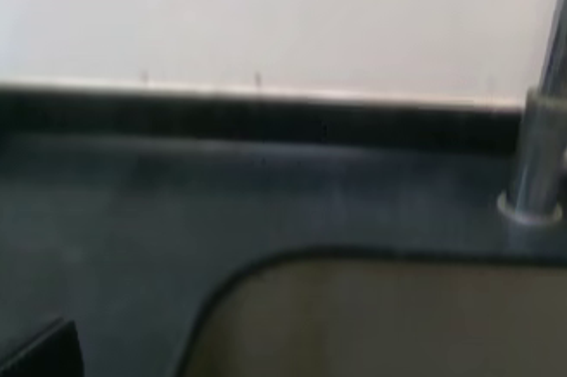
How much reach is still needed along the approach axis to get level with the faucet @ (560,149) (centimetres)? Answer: 27.8
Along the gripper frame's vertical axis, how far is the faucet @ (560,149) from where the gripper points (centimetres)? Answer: 10.5 down
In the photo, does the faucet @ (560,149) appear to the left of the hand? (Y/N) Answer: N
